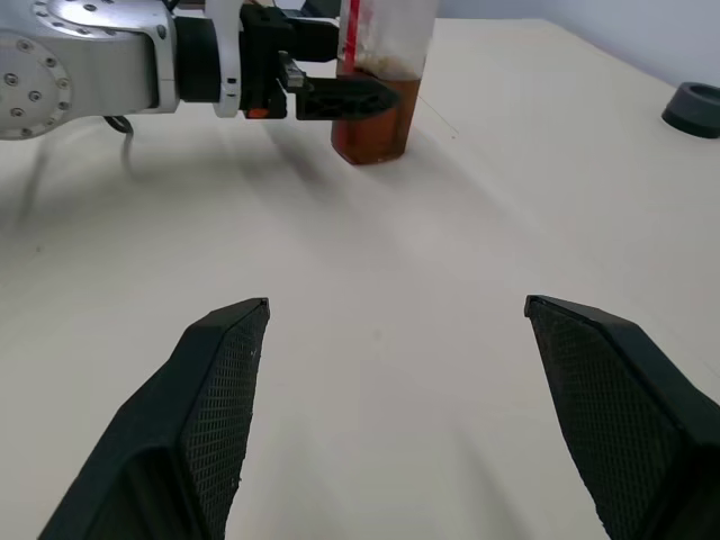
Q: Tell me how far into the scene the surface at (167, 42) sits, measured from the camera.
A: Somewhere near 256 millimetres.
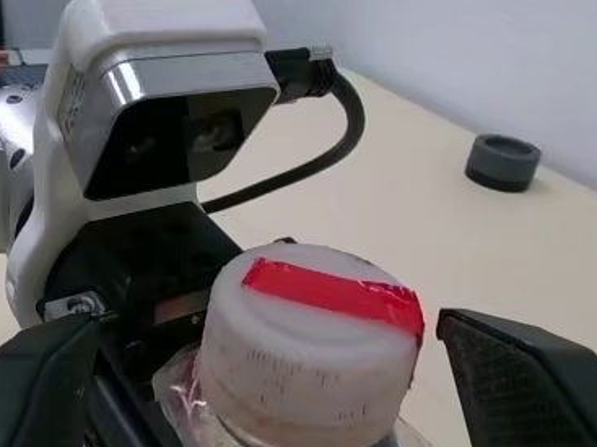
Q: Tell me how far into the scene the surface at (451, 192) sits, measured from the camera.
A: Somewhere near 639 millimetres.
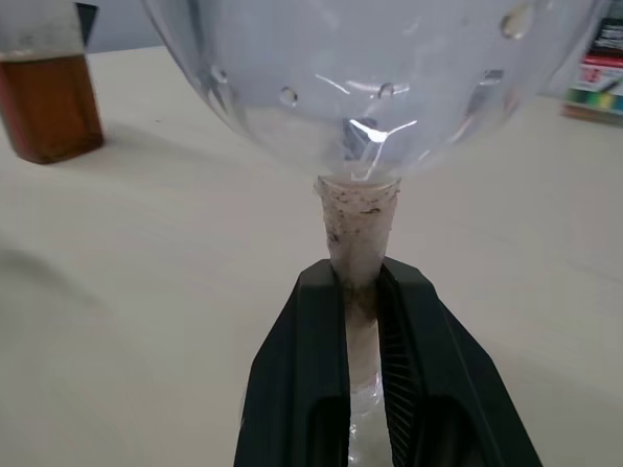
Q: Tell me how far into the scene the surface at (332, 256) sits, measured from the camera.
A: Somewhere near 84 millimetres.
